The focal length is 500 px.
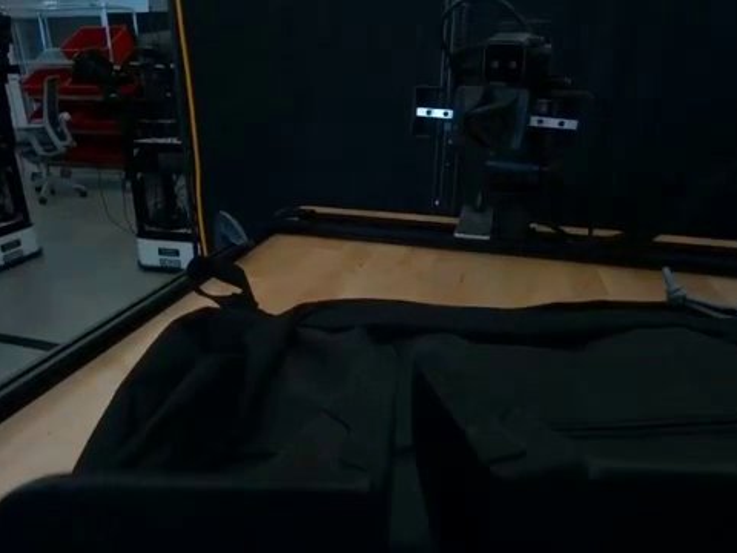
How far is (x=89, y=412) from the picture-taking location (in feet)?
1.166

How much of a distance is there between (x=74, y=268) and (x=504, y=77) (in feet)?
10.349

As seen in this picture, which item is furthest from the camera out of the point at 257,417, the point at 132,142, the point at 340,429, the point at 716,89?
the point at 132,142

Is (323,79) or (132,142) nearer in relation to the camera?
(323,79)

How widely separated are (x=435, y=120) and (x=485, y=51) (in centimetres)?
8.9

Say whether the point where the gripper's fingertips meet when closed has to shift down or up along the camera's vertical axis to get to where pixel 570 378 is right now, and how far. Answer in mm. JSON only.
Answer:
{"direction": "down", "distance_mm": 52}

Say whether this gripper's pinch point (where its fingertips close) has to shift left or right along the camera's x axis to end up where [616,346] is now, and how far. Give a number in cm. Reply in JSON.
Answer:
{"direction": "right", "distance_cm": 18.7}

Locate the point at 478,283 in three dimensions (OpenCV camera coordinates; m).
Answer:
(0.132, 0.008, 0.609)

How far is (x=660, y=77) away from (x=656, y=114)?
0.076 meters

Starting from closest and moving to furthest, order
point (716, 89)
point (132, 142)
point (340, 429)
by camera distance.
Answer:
point (340, 429)
point (716, 89)
point (132, 142)

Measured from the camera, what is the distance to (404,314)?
0.409m

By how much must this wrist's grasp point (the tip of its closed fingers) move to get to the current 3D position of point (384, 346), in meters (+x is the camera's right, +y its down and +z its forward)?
(0.006, 0.032, 0.265)

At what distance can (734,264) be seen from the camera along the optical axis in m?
0.646

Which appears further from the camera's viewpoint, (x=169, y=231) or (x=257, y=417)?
(x=169, y=231)

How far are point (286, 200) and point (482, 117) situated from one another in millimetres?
1083

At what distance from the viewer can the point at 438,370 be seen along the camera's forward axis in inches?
3.61

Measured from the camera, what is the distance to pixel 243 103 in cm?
146.0

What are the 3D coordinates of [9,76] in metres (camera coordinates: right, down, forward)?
(-2.022, -1.131, 2.692)

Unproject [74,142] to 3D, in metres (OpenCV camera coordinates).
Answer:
(-2.407, -1.100, 3.939)

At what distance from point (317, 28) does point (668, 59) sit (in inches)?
33.05

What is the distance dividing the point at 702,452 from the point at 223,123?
4.845 ft

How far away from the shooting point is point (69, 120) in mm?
3883

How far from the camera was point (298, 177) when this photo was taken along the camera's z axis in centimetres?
148.9

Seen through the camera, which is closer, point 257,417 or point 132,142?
point 257,417

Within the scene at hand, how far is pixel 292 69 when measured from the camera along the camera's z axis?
4.540 feet

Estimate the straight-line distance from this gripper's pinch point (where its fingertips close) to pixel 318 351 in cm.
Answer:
25.6

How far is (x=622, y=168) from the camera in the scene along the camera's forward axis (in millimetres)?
1172
